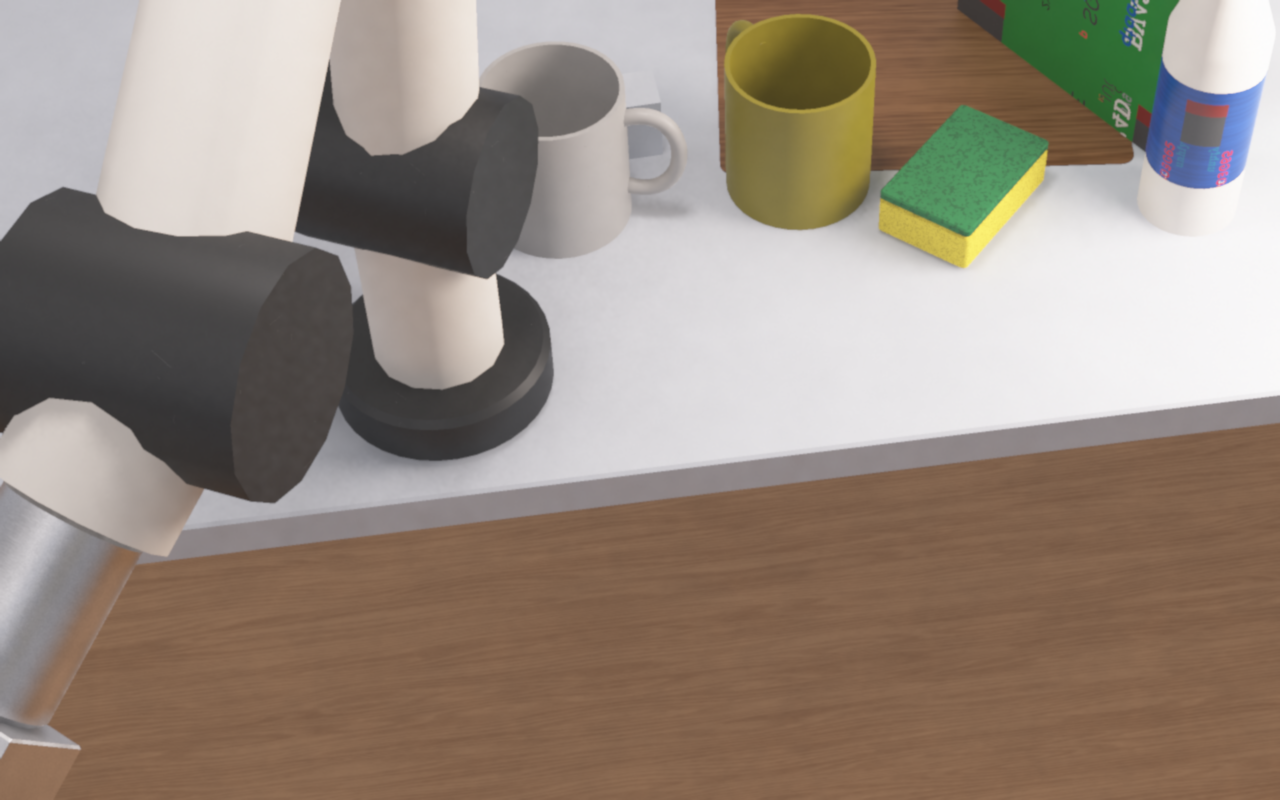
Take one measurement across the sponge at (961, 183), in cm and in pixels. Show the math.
Actual size ≈ 6.9 cm
Edge pixels: (921, 148), (1006, 222)
Apparent size = √((1006 − 921)² + (222 − 148)²) = 113 px
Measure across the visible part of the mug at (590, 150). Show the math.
Actual size ≈ 12.4 cm
Edge pixels: (567, 42), (610, 241)
Apparent size = √((610 − 567)² + (241 − 42)²) = 204 px
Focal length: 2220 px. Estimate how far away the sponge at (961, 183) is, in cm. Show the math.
Depth = focal length × actual size / apparent size = 2220 × 6.9 / 113 = 135.6 cm
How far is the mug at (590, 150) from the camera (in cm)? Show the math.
Depth = focal length × actual size / apparent size = 2220 × 12.4 / 204 = 134.9 cm
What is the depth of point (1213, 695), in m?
2.069
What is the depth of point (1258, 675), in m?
2.081
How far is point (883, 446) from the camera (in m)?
1.263
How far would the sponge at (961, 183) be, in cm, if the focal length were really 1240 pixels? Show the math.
Depth = focal length × actual size / apparent size = 1240 × 6.9 / 113 = 75.7 cm
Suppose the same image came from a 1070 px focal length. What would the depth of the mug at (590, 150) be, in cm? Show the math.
Depth = focal length × actual size / apparent size = 1070 × 12.4 / 204 = 65.0 cm
